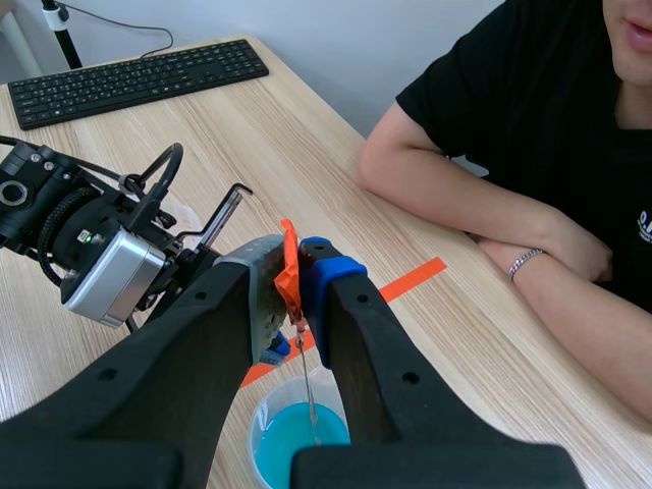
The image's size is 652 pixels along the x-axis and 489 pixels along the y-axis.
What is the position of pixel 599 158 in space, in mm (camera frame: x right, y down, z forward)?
(307, -97, 453)

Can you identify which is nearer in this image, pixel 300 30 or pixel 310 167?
pixel 310 167

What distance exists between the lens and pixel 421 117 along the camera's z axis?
51.0 cm

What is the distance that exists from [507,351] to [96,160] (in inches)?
24.15

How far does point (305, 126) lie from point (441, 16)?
354 mm

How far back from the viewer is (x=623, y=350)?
409 millimetres

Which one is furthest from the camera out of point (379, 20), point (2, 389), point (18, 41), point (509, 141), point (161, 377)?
point (18, 41)

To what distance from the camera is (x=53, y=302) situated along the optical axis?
0.441 m

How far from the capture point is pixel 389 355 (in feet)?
0.234

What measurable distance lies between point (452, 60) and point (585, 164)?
0.202 metres

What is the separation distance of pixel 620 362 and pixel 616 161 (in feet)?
0.719

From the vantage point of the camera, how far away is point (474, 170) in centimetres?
55.8

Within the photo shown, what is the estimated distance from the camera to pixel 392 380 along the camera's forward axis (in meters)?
0.065

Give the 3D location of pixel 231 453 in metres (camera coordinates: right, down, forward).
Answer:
(-0.093, 0.195, 0.365)

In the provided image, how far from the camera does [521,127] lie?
487 mm

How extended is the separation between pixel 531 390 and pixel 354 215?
0.988ft

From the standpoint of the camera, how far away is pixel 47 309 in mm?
434

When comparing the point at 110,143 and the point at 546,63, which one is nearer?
the point at 546,63

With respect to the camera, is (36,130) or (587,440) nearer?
(587,440)

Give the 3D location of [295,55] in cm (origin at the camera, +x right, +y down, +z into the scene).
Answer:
(-7.9, -40.4, 85.6)

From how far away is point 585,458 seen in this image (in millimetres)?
388

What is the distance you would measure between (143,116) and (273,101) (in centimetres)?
21.8

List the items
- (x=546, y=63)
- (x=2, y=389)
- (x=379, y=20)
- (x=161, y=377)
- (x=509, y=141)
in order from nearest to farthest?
(x=161, y=377), (x=2, y=389), (x=546, y=63), (x=509, y=141), (x=379, y=20)
